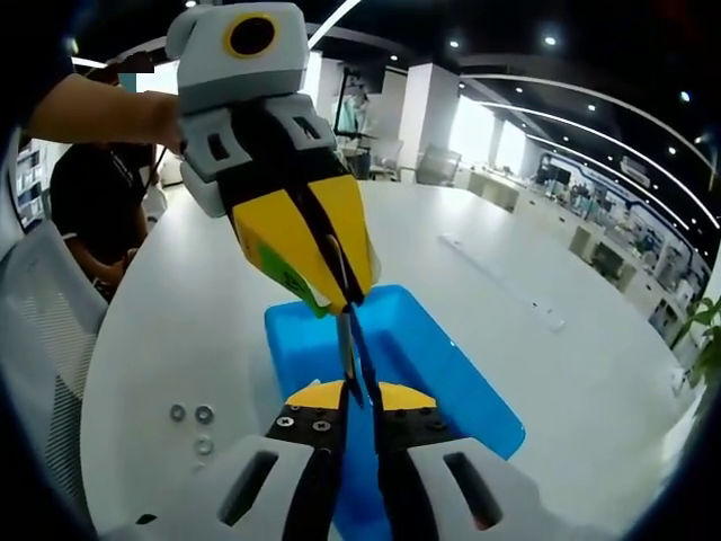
how far apart the spot at (390,148) and the spot at (514,140)
(Unit: feet) Answer: 10.8 feet
how far apart the spot at (465,150) and the spot at (542,154)
(Unit: feet) Answer: 7.6 feet
how far apart the spot at (513,141) and the spot at (178,320)
(Unit: feet) Answer: 19.5 feet
Please tell me the depth of the spot at (390,148) as seen from the camera. (Unit: feet) Answer: 10.2 feet
Depth of the spot at (514,140) from the viewer (feet)? Answer: 12.7 feet
